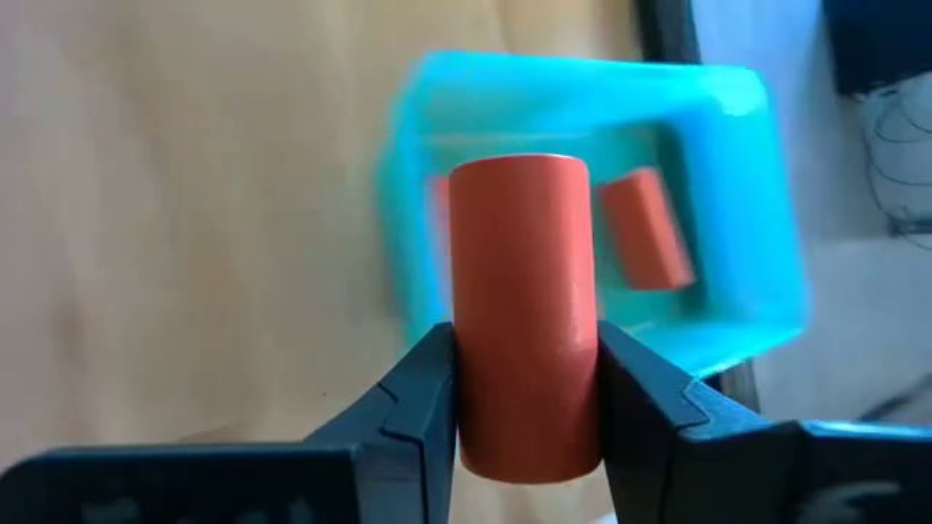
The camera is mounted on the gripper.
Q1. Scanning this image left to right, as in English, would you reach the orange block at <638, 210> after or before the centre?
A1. after

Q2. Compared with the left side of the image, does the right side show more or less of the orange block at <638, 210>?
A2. more

